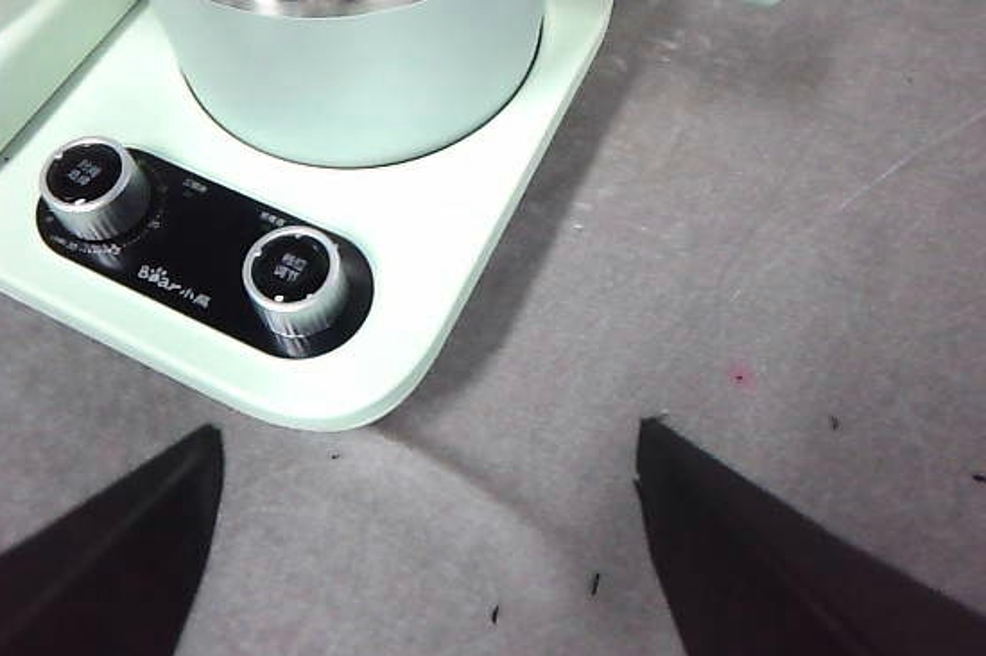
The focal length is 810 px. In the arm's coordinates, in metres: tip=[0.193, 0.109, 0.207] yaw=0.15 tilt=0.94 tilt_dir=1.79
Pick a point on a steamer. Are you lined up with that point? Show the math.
Steamer: at (361, 63)
Where the gripper would land, going straight down: (477, 633)
Gap right in the picture ≈ -0.028 m
Gap up in the picture ≈ 0.150 m
Picture right, in the arm's axes = (cos(yaw), sin(yaw)) = (cos(0.15), sin(0.15)) = (0.989, 0.149)
Picture up, in the arm's axes = (-sin(yaw), cos(yaw)) = (-0.149, 0.989)
Move = gap right × picture right + gap up × picture up = -0.028 × (0.989, 0.149) + 0.150 × (-0.149, 0.989) = (-0.050, 0.144) m
Goal = tip + move = (0.193, 0.109) + (-0.050, 0.144) = (0.143, 0.253) m
Distance to move = √((-0.050)² + 0.144²) = 0.152 m
Lined up (within 0.02 m)? 0.152 ≥ 0.02, so no
